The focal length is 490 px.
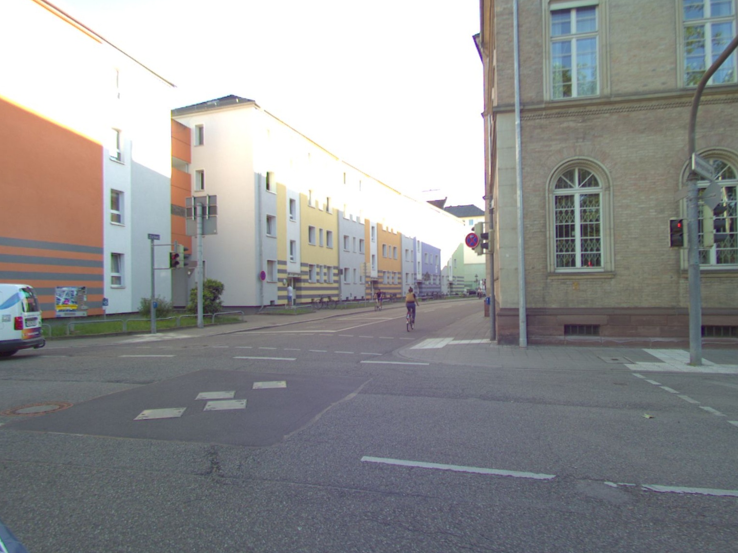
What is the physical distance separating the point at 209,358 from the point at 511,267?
7.61 meters

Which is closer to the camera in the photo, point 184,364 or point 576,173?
point 184,364

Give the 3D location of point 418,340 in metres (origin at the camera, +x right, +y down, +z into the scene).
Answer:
(1.62, 2.02, 15.68)

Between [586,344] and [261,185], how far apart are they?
22481 millimetres

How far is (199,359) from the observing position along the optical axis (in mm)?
10901

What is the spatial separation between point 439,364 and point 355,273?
112 ft

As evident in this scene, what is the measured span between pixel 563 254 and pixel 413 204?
48.7 metres

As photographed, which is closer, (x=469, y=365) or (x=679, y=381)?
(x=679, y=381)

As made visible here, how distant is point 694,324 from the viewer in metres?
11.3

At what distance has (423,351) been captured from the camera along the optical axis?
40.6ft

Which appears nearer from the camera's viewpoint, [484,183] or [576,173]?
[576,173]

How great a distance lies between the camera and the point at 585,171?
42.0 feet

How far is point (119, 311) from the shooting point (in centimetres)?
2199

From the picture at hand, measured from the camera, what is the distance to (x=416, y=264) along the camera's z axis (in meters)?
61.0

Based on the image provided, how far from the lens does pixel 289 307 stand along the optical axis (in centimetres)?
3282

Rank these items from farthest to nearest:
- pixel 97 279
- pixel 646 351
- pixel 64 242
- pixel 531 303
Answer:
pixel 97 279, pixel 64 242, pixel 531 303, pixel 646 351

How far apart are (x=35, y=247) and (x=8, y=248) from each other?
102 cm

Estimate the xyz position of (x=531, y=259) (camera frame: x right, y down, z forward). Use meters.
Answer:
(4.12, -0.42, 12.28)

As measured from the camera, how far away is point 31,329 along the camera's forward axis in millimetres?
11385

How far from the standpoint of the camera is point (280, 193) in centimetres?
3174

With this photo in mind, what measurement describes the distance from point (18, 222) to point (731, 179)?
21.9 metres

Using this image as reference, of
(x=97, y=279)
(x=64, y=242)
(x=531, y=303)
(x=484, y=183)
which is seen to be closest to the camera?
(x=531, y=303)

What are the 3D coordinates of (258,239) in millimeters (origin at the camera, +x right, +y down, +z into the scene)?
(-6616, -2149, 29087)
